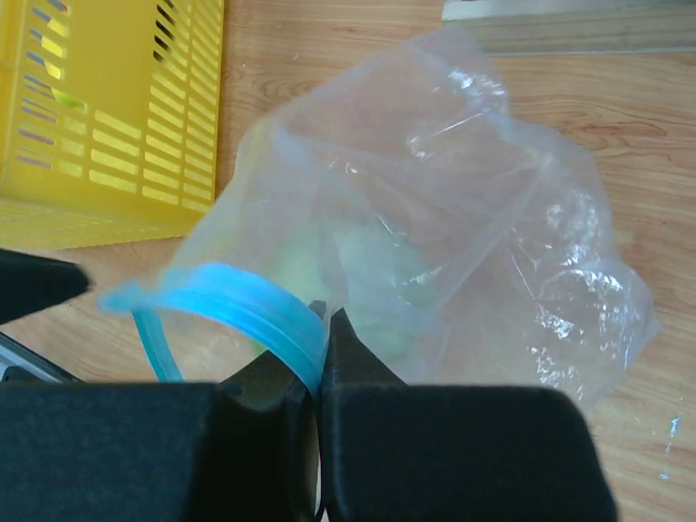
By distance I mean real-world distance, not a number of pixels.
As the crow flies, the point at (x=691, y=115) to the point at (x=195, y=131) is 41 cm.
When the point at (x=195, y=131) and the point at (x=404, y=244) are compared by distance to the camera, the closer is the point at (x=404, y=244).
Seen from the camera, the point at (x=500, y=234) lies at a depth of 32 cm.
In this image, the depth of the point at (x=358, y=150) is roughly 35 cm.
The z-distance from the camera to the point at (x=691, y=115) is 30 cm.
The direct distance between the point at (x=358, y=150) and the point at (x=399, y=198) works out to 6 cm.
The distance from the camera to the point at (x=520, y=347) is 31 cm.
Straight-line distance, the point at (x=500, y=234) to the point at (x=404, y=244): 7 cm.
